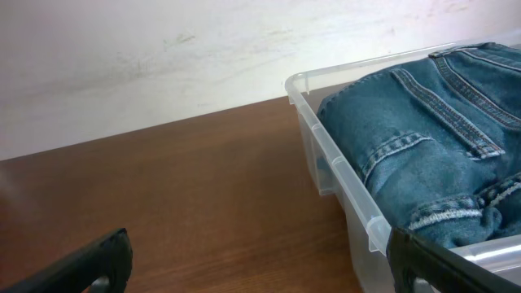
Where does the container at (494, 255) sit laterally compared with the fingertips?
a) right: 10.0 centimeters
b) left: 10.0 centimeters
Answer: a
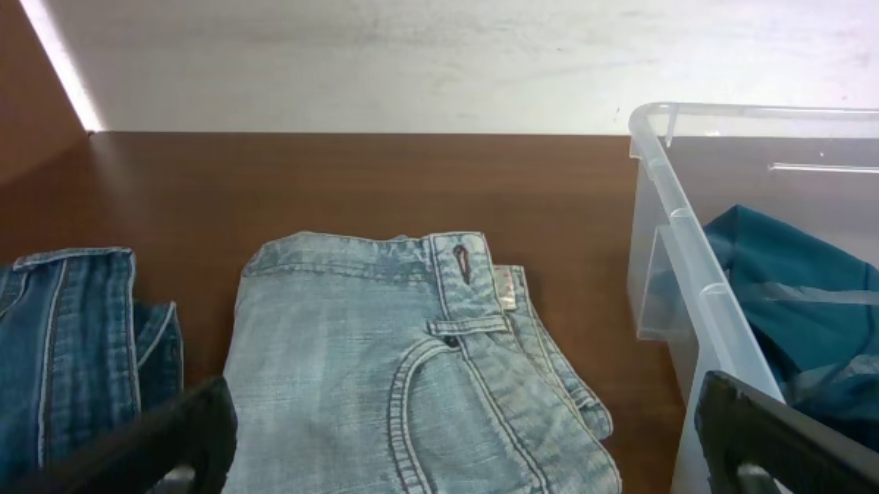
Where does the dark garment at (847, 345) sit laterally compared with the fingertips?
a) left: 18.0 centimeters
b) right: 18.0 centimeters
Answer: b
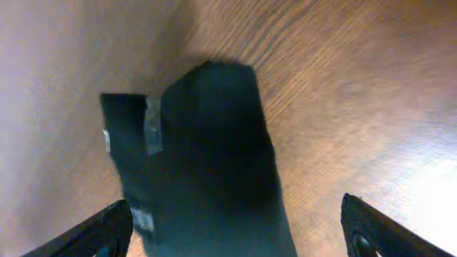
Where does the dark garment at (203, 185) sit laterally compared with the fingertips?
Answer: left: 1.5 centimeters
